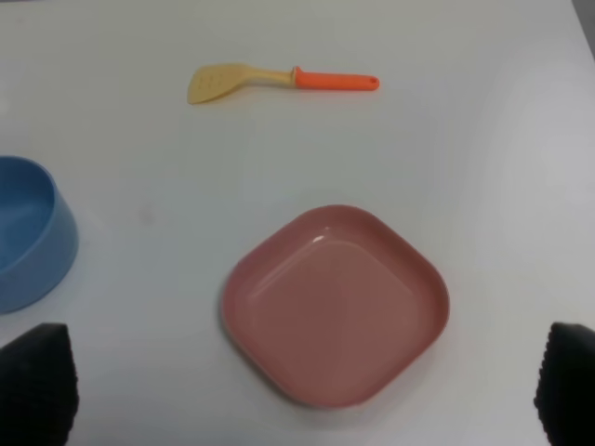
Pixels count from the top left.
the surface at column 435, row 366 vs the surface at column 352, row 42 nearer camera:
The surface at column 435, row 366
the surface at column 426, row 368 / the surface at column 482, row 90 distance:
273 millimetres
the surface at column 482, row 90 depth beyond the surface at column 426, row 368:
143 millimetres
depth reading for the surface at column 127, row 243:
443 millimetres
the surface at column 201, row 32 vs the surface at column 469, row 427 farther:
The surface at column 201, row 32
